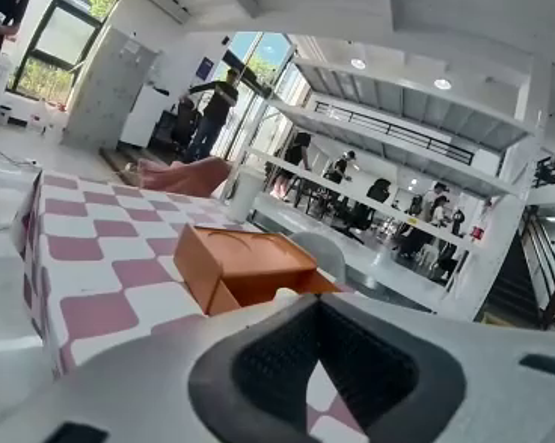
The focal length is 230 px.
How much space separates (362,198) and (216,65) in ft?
15.534

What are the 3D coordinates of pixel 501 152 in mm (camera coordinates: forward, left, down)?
(1287, -1838, -504)

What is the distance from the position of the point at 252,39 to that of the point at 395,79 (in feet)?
17.627

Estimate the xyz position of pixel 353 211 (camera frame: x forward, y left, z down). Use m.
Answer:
(3.282, -1.133, -0.129)

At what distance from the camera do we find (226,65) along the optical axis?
4.656 meters

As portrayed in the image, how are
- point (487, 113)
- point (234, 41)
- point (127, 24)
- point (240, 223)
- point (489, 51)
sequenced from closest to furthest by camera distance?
point (240, 223), point (487, 113), point (489, 51), point (127, 24), point (234, 41)

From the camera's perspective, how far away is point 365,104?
6.123 ft

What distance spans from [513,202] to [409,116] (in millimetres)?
1115

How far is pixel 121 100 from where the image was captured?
302.4cm

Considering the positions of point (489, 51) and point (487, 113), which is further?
point (489, 51)

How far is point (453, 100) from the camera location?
1.038 metres

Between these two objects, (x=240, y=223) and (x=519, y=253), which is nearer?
(x=240, y=223)

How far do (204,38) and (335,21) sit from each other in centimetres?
317.7

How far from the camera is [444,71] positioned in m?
4.454

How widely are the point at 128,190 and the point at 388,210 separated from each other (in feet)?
4.312

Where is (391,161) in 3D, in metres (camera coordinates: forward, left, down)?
(1.806, -1.006, -0.513)

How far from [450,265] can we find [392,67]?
246.34 inches

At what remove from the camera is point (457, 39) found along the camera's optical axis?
1286 millimetres

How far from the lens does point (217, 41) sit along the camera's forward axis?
3.944 metres

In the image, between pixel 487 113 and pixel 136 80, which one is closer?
pixel 487 113

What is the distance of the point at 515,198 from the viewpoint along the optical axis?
1.006m

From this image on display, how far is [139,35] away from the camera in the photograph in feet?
9.327

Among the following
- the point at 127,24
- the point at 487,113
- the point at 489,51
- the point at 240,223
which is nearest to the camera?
the point at 240,223
